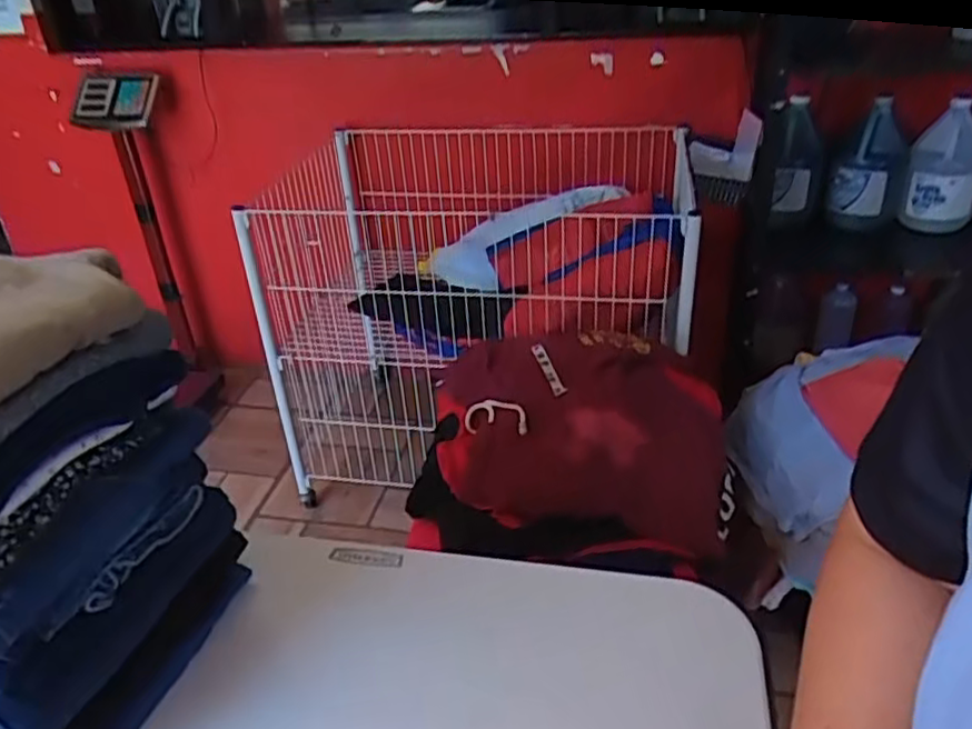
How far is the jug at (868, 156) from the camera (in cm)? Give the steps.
Edges: (885, 94), (853, 232)
Actual size ≈ 30.3 cm
Size in pixels = √((885 - 853)² + (232 - 94)²) = 142 px
Focal length ≈ 750 px
Distance from the camera = focal length · actual size / size in pixels = 750 · 30.3 / 142 = 160.0 cm
